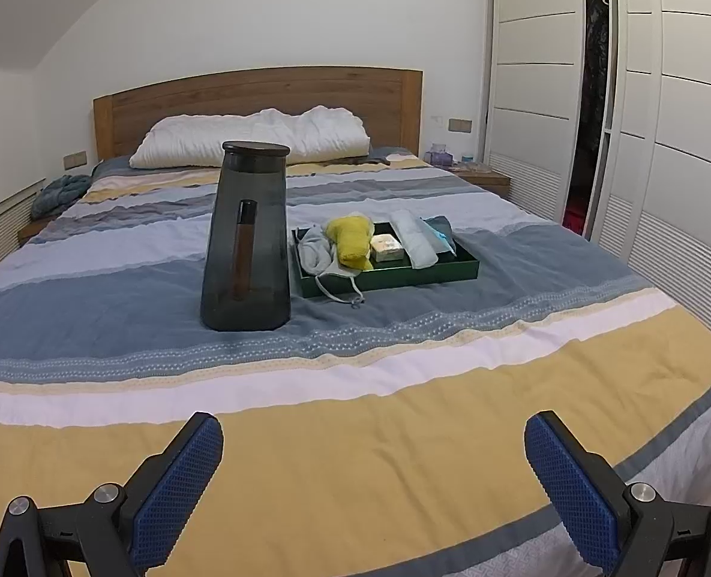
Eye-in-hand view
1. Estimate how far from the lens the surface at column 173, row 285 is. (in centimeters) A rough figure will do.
Close to 61 centimeters.
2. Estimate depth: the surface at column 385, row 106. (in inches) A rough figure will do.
The depth is 74 inches.
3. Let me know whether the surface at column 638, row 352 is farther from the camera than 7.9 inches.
yes
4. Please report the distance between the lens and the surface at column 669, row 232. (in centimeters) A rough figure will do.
I'd say 113 centimeters.
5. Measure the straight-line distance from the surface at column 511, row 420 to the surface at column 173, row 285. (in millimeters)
My estimate is 568 millimeters.
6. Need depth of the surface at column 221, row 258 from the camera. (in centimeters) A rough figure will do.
That's 52 centimeters.
